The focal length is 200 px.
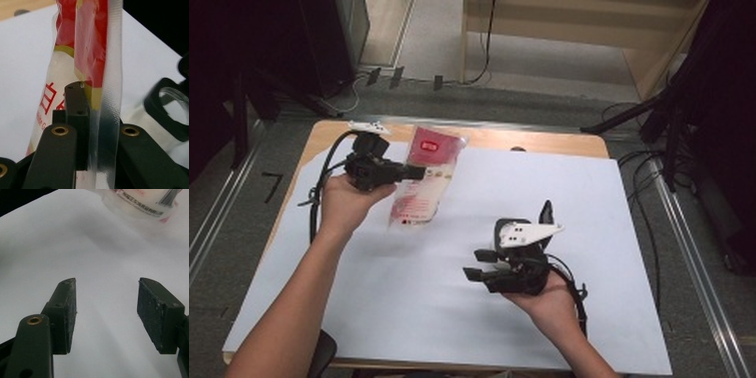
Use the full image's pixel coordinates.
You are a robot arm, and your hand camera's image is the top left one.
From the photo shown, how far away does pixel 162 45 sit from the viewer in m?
0.522

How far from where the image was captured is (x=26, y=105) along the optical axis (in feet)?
0.870

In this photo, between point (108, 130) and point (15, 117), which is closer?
point (108, 130)

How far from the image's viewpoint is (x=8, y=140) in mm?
228

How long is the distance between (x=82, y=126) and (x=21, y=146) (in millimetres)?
176

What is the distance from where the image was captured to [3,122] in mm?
236

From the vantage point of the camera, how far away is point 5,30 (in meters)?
0.323

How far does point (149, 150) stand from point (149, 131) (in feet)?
0.705

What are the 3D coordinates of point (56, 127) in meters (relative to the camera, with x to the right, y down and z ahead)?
(-0.015, 0.013, 0.077)

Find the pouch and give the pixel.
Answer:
[88, 40]

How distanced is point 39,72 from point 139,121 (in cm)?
16.1

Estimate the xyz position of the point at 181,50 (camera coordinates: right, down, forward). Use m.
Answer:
(0.426, -0.220, 1.087)

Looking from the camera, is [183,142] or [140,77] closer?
[183,142]

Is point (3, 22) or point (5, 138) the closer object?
point (5, 138)

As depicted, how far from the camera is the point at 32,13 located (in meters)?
0.376

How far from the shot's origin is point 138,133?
0.078 metres

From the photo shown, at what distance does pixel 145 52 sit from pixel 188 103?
20.8 cm

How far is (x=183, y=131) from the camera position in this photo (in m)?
0.251
